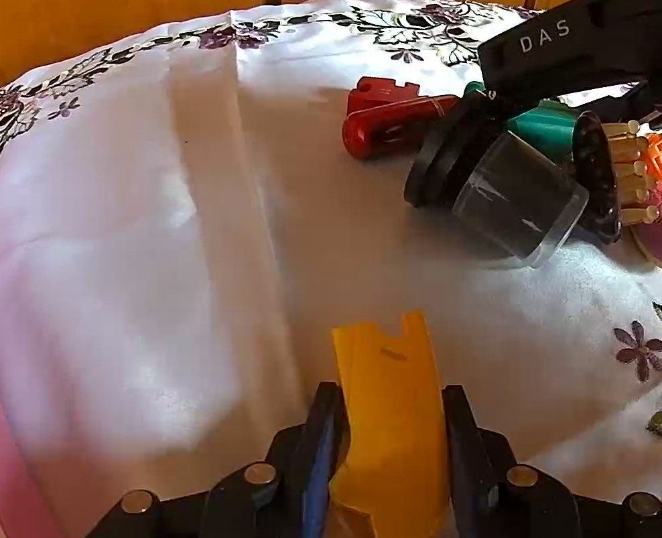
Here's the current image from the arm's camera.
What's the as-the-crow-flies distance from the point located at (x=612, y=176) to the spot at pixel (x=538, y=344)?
The distance is about 78 mm.
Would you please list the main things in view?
Black gripper fingers, yellow-orange notched piece, clear container, red objects, green object, pale sticks, embroidered cloth, black part marked "DAS"
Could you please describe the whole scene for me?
A black gripper holds a yellow-orange piece with a notched end above a pale cloth decorated with embroidered flowers. Beyond it, a clear container with a black top lies among red and green objects and some pale-tipped sticks. Another black mechanical part marked "DAS" reaches in from the upper right.
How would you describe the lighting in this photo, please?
Bright, with soft shadows and some glare
